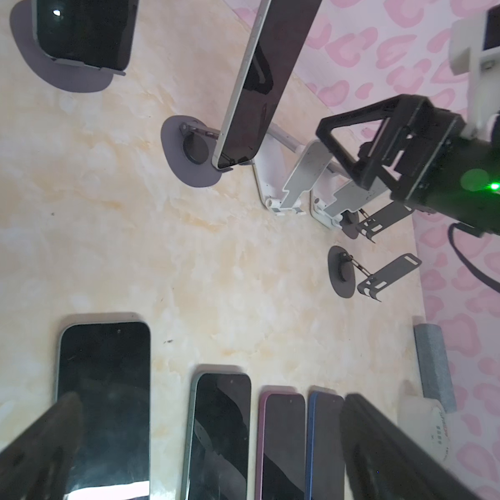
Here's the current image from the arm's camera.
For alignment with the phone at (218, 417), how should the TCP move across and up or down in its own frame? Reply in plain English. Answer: Shift 0.7cm right and 16.7cm down.
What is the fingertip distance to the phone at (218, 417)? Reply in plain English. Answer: The fingertips are 19.9cm from the phone at (218, 417).
